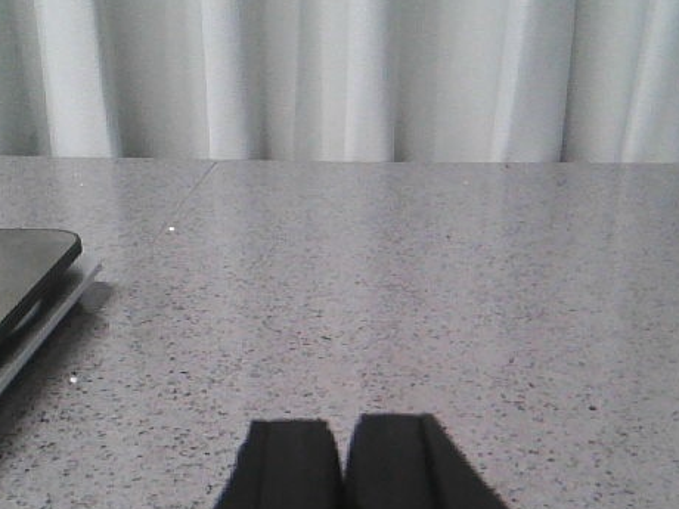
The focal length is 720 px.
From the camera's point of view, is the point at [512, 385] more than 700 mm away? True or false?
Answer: false
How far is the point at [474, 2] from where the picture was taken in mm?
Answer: 667 mm
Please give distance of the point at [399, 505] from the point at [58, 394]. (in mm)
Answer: 259 mm
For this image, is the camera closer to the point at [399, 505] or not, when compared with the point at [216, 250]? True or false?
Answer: true
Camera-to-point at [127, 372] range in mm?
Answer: 326 mm
